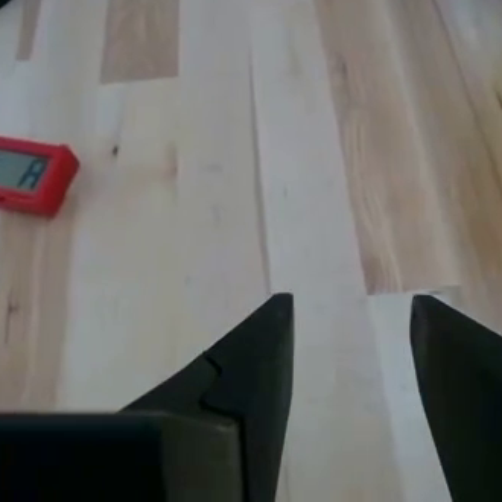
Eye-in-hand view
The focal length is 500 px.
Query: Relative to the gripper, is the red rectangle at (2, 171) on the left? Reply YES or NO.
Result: YES
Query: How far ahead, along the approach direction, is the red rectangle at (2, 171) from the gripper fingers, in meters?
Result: Roughly 0.148 meters
